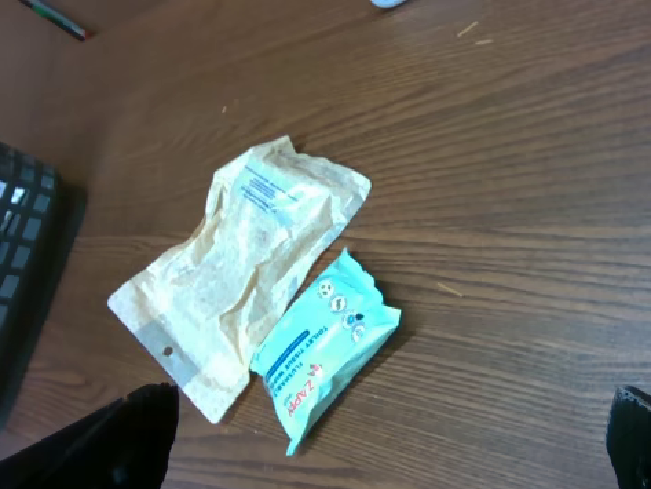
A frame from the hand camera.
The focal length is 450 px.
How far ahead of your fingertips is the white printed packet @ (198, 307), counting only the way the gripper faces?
10.0 inches.
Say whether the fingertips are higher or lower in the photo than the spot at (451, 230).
In the photo, the fingertips appear lower than the spot at (451, 230).
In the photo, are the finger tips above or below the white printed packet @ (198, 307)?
The finger tips appear below the white printed packet @ (198, 307) in the photo.
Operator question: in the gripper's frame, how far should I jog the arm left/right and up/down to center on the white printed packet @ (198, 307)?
It's 6.5 inches left and 5.4 inches down in the gripper's frame.
